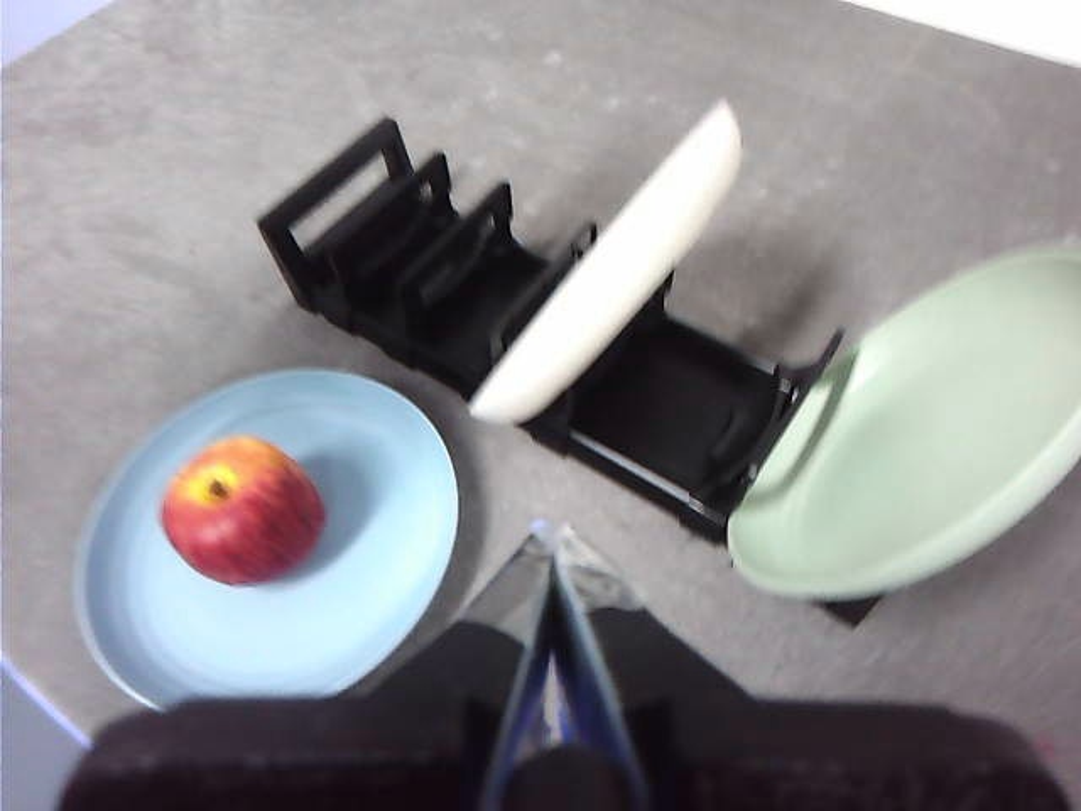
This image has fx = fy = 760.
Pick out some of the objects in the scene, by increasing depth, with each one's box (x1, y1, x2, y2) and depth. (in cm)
1. light green plate: [728, 250, 1081, 598], 35.4 cm
2. red apple: [160, 436, 324, 585], 36.4 cm
3. light blue plate: [74, 370, 458, 708], 39.5 cm
4. black dish rack: [258, 118, 843, 542], 45.6 cm

